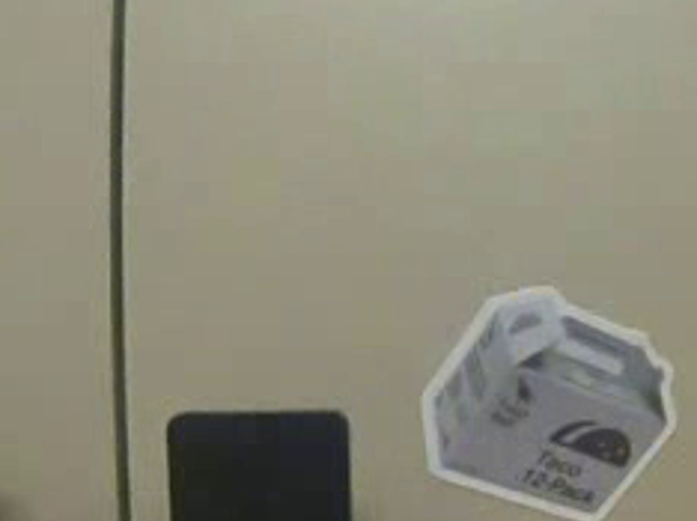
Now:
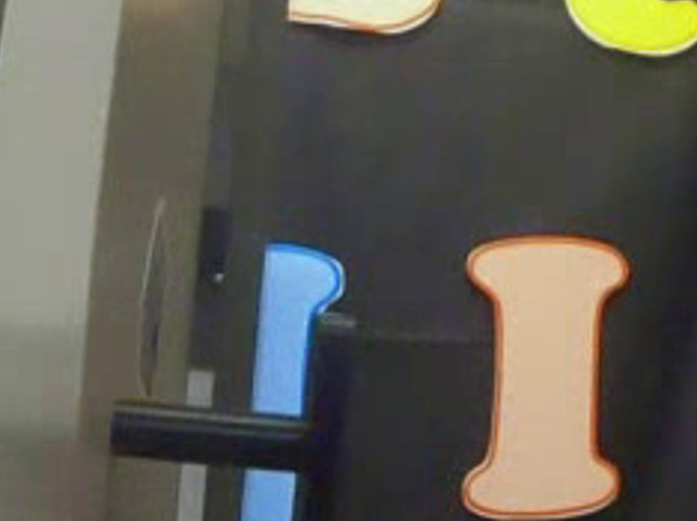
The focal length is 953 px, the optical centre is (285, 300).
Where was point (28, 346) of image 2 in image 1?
moved
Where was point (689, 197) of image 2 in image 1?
out of view
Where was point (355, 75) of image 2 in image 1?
out of view
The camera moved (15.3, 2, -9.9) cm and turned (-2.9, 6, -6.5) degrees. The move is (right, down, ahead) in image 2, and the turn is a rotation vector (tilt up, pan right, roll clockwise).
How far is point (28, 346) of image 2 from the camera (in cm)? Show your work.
In image 1: it moved, so can't triangulate
Estimated depth ≈ 11.5 cm
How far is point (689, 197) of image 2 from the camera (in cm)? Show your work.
In image 1: out of view, so can't triangulate
Estimated depth ≈ 72.5 cm
